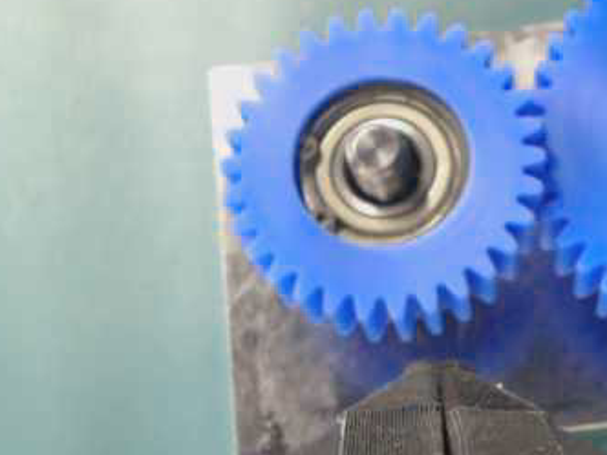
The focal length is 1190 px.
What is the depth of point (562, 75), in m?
0.238
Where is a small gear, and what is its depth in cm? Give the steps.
Location: (386, 189)
Edges: (242, 110), (527, 235)
Size in the image = sqrt((527 - 242)^2 + (235 - 110)^2) = 311 px
True size ≈ 6.2 cm
Depth = focal length * true size / size in the image = 1190 * 6.2 / 311 = 23.7 cm
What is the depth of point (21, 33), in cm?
32.6
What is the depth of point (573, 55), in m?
0.239
